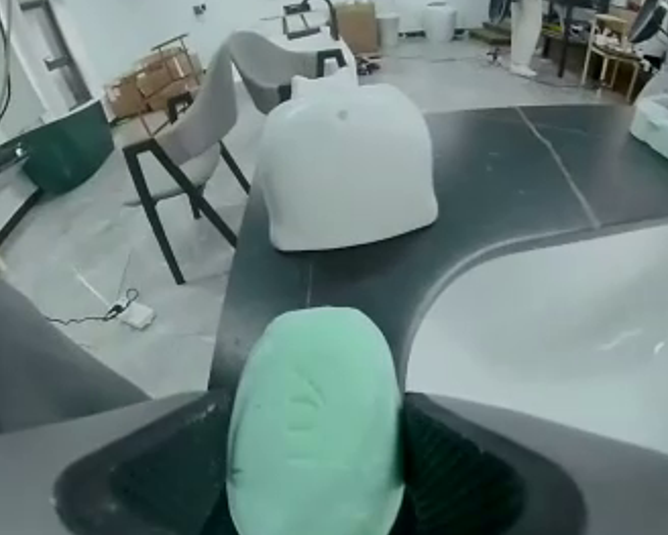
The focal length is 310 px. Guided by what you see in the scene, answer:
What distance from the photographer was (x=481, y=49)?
316.7 cm

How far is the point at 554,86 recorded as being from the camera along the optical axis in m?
2.168

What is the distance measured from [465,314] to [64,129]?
9.981ft

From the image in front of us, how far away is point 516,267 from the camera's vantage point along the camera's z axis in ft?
0.496

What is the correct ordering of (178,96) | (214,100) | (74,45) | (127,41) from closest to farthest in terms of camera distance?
1. (214,100)
2. (178,96)
3. (74,45)
4. (127,41)

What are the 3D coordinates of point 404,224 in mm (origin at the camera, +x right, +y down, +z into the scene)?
(37, -23, 159)

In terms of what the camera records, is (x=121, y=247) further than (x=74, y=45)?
No

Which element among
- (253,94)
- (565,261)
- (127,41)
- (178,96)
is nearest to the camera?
(565,261)

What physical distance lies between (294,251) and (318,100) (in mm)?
81

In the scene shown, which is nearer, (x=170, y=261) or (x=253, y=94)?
(x=253, y=94)

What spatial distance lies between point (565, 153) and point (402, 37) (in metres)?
5.330

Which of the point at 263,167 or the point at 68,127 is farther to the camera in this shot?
the point at 68,127

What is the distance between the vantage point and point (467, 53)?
3.062m

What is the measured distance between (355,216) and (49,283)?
201.4 centimetres

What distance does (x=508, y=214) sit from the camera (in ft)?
0.544

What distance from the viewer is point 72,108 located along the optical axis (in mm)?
2843

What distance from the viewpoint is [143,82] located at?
2.830 metres

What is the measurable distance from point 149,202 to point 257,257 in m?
0.914

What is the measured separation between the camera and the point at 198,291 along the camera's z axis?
1.163 meters

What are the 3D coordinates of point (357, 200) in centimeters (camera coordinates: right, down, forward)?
(1.1, -3.2, 14.2)

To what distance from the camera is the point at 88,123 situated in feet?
6.890

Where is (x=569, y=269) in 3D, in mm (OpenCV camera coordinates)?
(133, 3, 150)

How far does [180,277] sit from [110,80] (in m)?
4.391
